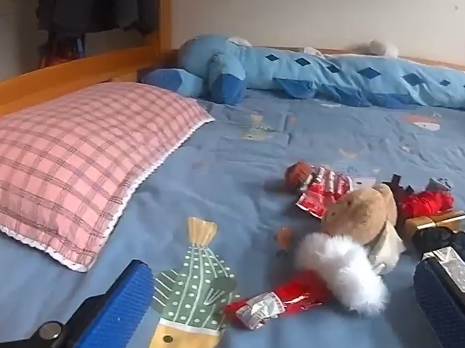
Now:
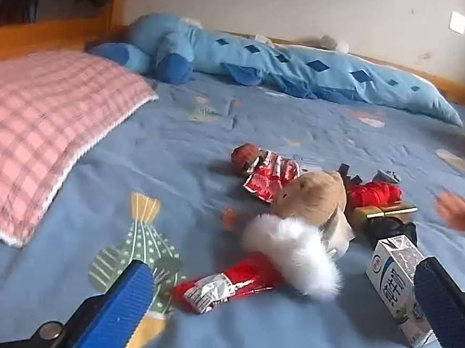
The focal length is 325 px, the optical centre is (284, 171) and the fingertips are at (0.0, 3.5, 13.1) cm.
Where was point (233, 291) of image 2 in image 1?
[282, 308]
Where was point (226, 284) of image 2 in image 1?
[276, 302]
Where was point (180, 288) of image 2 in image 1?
[233, 306]
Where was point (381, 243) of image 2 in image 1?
[426, 256]
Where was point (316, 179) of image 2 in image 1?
[362, 196]
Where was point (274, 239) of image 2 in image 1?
[322, 258]
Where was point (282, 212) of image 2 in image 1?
[330, 230]
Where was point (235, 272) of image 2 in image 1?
[285, 290]
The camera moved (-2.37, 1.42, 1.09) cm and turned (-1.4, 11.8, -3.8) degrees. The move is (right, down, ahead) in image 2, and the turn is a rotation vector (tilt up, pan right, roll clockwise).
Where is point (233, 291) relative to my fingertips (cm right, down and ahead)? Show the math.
In image 1: (282, 308)
Lens distortion: too large to triangulate
Depth by eye ≈ 27.5 cm
Right of the camera ≈ -4.6 cm
Down from the camera ≈ 10.8 cm
Offset = (right, down, depth) − fingertips = (-4.6, 10.8, 27.5) − (0.0, 3.5, 13.1) = (-4.6, 7.3, 14.4) cm
Between the fingers? no
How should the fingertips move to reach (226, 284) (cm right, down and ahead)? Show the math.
In image 1: (276, 302)
Lens distortion: too large to triangulate
Depth by eye ≈ 27.4 cm
Right of the camera ≈ -5.1 cm
Down from the camera ≈ 10.0 cm
Offset = (right, down, depth) − fingertips = (-5.1, 10.0, 27.4) − (0.0, 3.5, 13.1) = (-5.1, 6.5, 14.3) cm
Between the fingers? no
